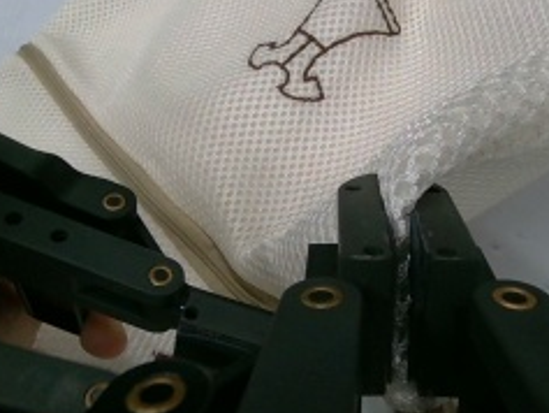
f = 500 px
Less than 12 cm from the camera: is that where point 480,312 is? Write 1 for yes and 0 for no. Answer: 1
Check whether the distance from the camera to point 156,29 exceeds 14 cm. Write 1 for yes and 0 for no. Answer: 1
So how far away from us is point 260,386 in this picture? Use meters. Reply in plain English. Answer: Point 260,386 sits 0.058 m from the camera.
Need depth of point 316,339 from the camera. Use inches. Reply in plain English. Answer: The distance between the lens and point 316,339 is 2.5 in.
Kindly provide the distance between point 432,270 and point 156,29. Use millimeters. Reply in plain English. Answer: The segment joining point 432,270 and point 156,29 has a length of 263 mm.
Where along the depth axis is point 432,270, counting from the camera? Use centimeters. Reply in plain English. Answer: Measured from the camera, point 432,270 is 7.7 cm away.
